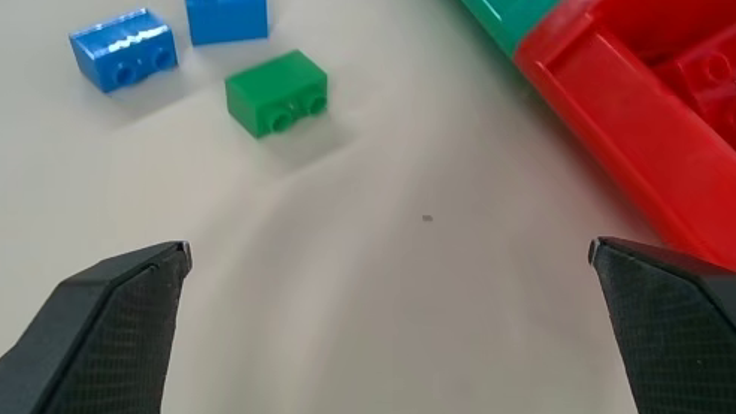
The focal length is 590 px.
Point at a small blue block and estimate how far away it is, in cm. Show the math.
Location: (117, 51)
Endpoints: (79, 67), (172, 34)
Size in the image = sqrt((172 - 79)^2 + (67 - 34)^2) = 99 px
Real size: about 3.5 cm
Depth = focal length * real size / size in the image = 590 * 3.5 / 99 = 20.9 cm
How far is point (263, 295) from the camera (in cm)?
16.4
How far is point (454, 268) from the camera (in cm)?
17.5
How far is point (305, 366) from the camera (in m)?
0.150
